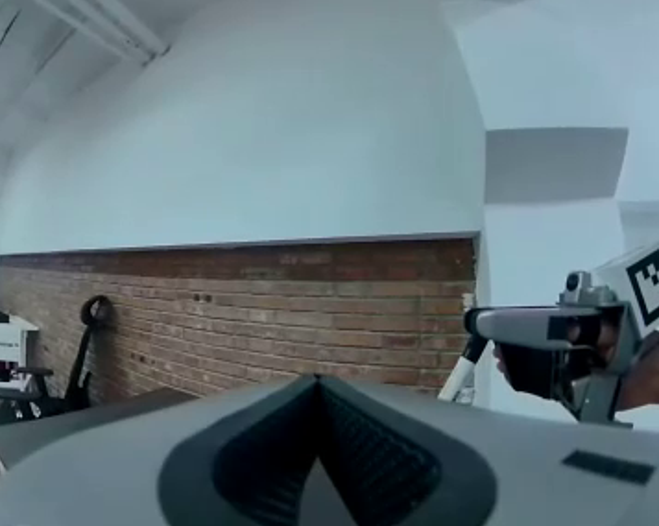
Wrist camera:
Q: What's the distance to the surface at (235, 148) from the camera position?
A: I'd say 105.4 centimetres.
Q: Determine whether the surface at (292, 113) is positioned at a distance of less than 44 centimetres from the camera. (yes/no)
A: no
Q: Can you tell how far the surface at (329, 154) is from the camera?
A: It's 91.5 centimetres away.
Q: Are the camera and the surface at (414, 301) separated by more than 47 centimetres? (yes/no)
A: yes
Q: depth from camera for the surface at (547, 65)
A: Approximately 52.5 centimetres.
